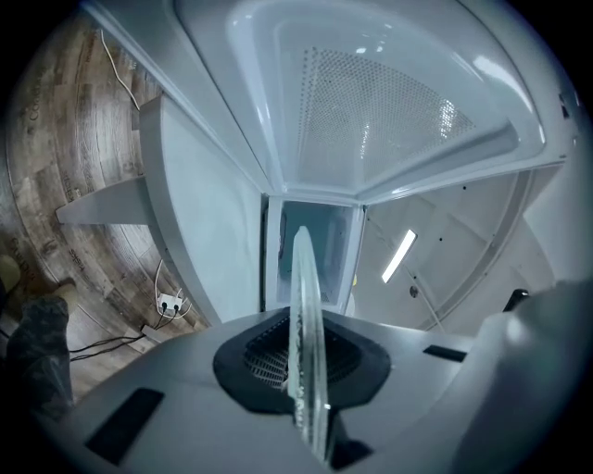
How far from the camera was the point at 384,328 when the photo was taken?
0.210ft

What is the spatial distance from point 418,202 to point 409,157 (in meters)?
3.642

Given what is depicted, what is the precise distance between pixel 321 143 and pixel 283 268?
515 mm

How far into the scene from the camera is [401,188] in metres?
0.158

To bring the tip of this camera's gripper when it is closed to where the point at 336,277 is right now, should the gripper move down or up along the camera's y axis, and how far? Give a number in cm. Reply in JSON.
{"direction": "down", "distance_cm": 6.3}

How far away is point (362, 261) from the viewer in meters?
4.279

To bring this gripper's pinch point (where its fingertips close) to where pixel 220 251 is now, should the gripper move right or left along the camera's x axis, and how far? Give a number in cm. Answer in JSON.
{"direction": "left", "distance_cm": 9.4}

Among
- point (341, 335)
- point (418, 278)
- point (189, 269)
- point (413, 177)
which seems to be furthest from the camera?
point (418, 278)

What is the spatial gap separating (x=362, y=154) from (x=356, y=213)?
0.698 ft

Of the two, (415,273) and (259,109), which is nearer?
(259,109)

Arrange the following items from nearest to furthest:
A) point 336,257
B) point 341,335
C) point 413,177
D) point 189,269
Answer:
point 341,335 → point 189,269 → point 413,177 → point 336,257

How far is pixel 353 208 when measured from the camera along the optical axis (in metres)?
0.322

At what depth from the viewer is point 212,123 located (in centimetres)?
7.2

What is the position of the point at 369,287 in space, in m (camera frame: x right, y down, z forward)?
(2.052, 1.428, 3.581)

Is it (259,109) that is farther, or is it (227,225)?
(227,225)

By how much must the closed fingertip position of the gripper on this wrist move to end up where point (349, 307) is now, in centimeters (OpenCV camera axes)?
(16.6, 17.9, 30.4)

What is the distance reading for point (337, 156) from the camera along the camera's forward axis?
0.458ft

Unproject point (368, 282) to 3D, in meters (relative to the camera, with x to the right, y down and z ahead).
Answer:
(2.065, 1.321, 3.680)

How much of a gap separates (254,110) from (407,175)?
173 millimetres

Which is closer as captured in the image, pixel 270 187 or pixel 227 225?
pixel 227 225

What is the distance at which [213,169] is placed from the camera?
0.111m

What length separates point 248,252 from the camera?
0.842 ft

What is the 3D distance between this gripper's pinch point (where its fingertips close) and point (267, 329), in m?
0.046

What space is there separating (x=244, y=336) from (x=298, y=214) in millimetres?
527

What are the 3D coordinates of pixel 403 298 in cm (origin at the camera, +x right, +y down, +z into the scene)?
(236.2, 136.2, 250.9)

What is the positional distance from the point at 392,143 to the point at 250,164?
0.486ft

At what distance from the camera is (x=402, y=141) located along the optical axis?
0.292ft
